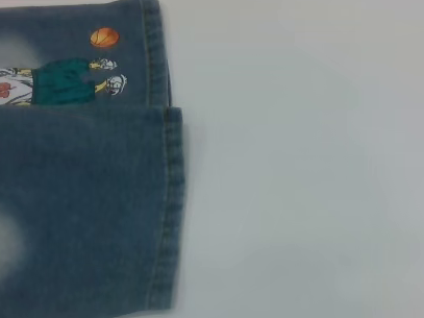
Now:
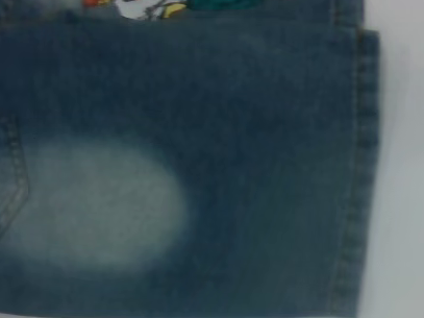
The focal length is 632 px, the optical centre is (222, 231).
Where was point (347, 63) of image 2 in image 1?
[158, 130]
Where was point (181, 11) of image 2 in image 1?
[26, 106]
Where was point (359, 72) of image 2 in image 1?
[167, 133]
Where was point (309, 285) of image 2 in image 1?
[132, 289]
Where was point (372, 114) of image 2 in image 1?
[179, 161]
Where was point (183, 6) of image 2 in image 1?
[28, 104]
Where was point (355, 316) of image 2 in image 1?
[171, 305]
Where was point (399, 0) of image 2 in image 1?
[196, 95]
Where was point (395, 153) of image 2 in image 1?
[199, 190]
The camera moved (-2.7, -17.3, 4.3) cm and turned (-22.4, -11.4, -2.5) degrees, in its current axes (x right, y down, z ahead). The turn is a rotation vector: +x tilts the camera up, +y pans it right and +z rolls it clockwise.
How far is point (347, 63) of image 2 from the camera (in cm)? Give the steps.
In image 1: (158, 130)
Lens distortion: small
Without the rotation = (158, 130) rotated by (22.4, 11.4, 2.5) degrees = (297, -157)
Disparity in y = -157 − 63 = -220 px
Pixels from centre = -157 − 231 = -388 px
Depth = (focal length × move down − pixels from centre × move ahead) / disparity = (632 × (-17.3) − (-388) × 4.3) / (-220) = (-10933.6 − (-1668.4)) / (-220) = -9265.2 / (-220) = 42.1 cm
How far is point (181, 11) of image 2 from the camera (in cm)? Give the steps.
In image 1: (26, 106)
Lens distortion: small
Without the rotation = (26, 106) rotated by (22.4, 11.4, 2.5) degrees = (149, -184)
Disparity in y = -184 − 11 = -195 px
Pixels from centre = -184 − 231 = -415 px
Depth = (focal length × move down − pixels from centre × move ahead) / disparity = (632 × (-17.3) − (-415) × 4.3) / (-195) = (-10933.6 − (-1784.5)) / (-195) = -9149.1 / (-195) = 46.9 cm
